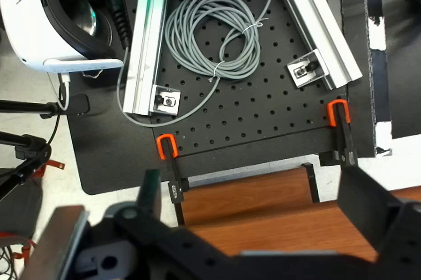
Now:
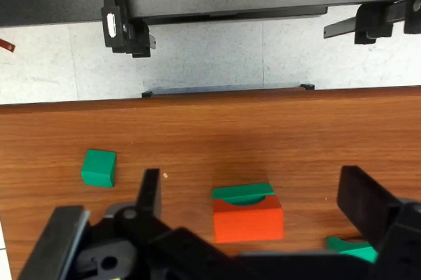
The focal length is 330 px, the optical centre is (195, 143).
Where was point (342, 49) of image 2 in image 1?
hidden
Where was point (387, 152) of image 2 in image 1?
[353, 240]
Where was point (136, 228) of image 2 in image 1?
on the gripper
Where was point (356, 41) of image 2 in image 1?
[321, 165]
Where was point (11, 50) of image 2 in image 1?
[62, 168]
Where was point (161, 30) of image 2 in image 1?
hidden
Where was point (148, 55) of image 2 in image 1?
[188, 189]
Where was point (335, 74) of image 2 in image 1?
hidden
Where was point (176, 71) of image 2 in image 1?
hidden
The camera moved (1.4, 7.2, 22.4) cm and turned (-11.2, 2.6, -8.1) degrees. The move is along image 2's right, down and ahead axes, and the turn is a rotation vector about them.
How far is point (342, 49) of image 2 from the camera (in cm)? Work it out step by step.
In image 1: hidden, so can't triangulate
Estimated depth ≈ 106.1 cm
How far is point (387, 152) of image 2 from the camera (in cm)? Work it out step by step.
In image 1: (353, 240)
Lens distortion: small
With the camera's turn undone = (353, 240) rotated by (11.2, -2.6, 8.1) degrees = (319, 191)
Disparity in x = 319 − 387 = -68 px
Pixels from centre = 319 − 195 = 124 px
Depth = (focal length × move right − pixels from centre × move ahead) ÷ disparity = (330 × 1.4 − 124 × 22.4) ÷ (-68) = (462 − 2777.6) ÷ (-68) = -2315.6 ÷ (-68) = 34.1 cm
